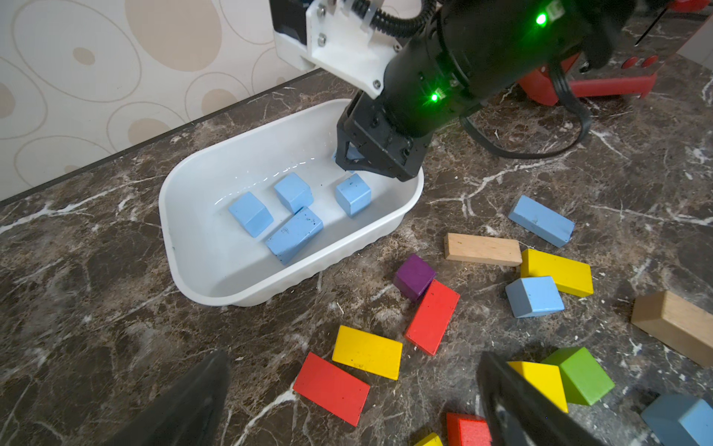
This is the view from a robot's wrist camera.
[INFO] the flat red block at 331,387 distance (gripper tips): 14 cm
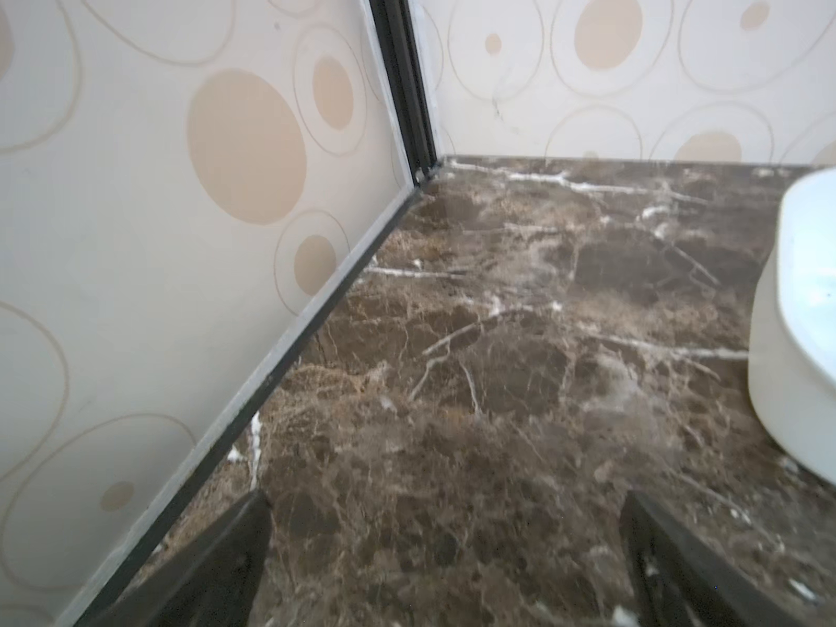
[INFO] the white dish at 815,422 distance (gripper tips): 16 cm
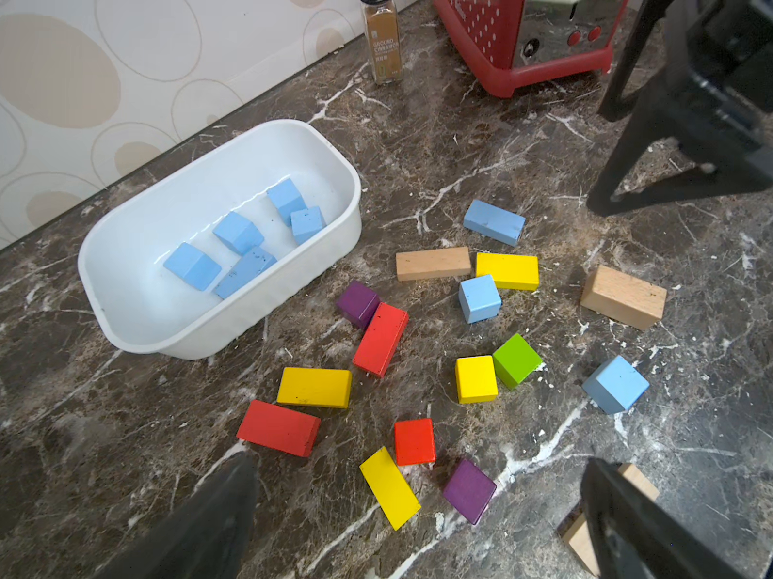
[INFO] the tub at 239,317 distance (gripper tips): 25 cm
